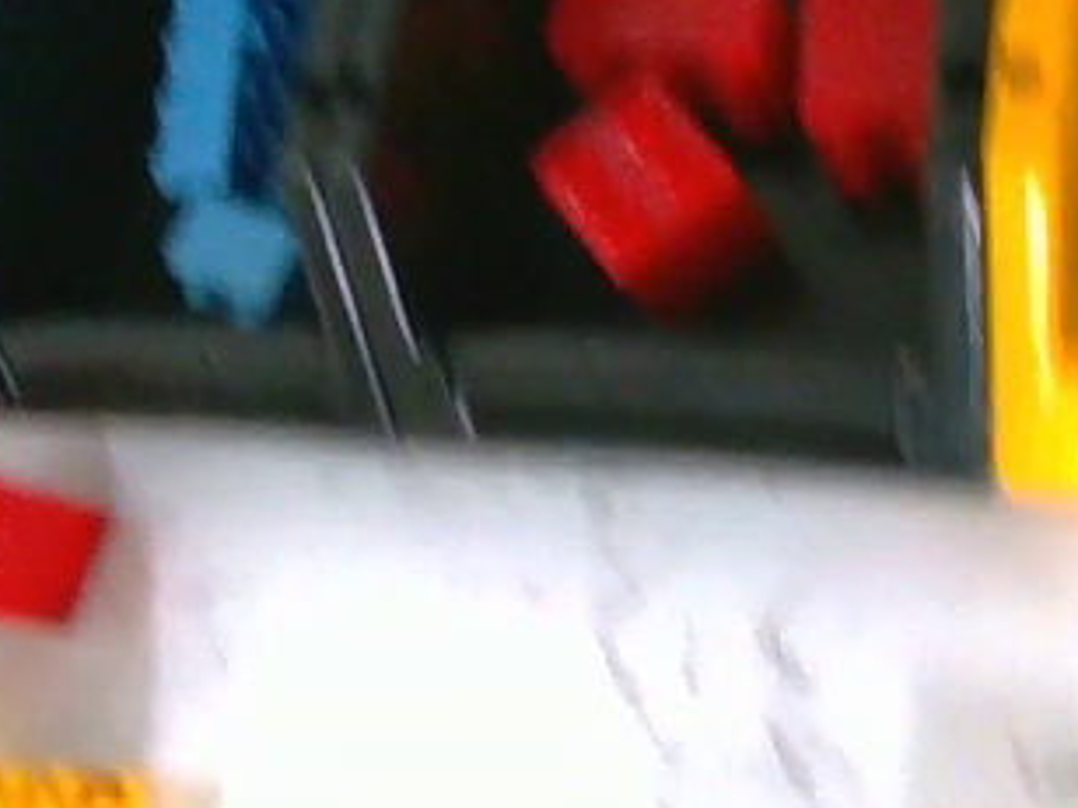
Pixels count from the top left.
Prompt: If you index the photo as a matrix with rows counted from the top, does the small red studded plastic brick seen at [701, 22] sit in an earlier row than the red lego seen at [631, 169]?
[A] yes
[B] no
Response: [A]

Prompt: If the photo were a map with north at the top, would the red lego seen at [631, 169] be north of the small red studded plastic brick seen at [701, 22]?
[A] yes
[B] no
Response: [B]

